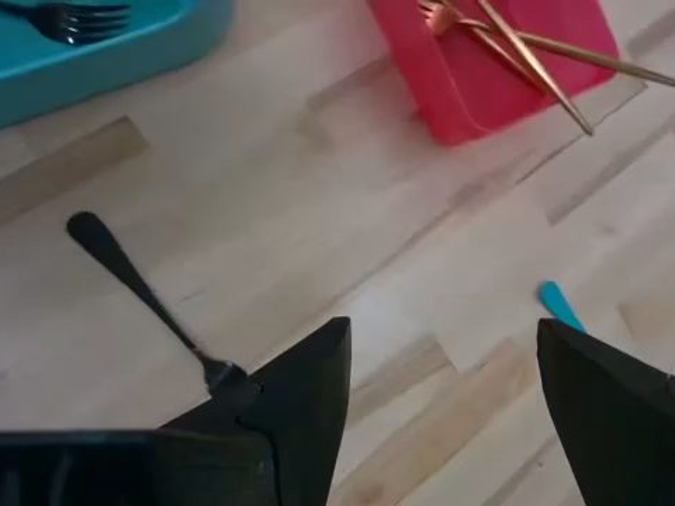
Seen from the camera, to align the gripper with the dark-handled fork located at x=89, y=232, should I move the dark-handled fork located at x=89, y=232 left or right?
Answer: Right
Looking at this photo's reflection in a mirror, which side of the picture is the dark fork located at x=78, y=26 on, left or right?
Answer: Right
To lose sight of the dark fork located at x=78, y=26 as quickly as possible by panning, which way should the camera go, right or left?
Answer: Right
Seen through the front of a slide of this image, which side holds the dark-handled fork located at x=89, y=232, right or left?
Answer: Left
